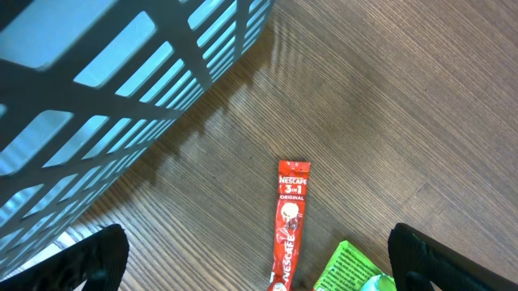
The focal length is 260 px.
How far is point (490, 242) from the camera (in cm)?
30.4
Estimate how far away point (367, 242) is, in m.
0.297
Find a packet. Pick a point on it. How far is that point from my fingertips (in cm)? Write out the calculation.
Where the fingertips would meet: pixel (257, 239), depth ≈ 9.5 cm
Packet: pixel (294, 170), depth ≈ 28.5 cm
Forward = object depth − fingertip depth = 28.5 − 9.5 = 19.0 cm
Right of the fingertips ≈ 3.8 cm
Down from the fingertips ≈ -0.8 cm
Straight-line distance = √(forward² + right² + down²) = √(19.0² + 3.8² + (-0.8)²) = 19.4 cm
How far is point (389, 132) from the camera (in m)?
0.297
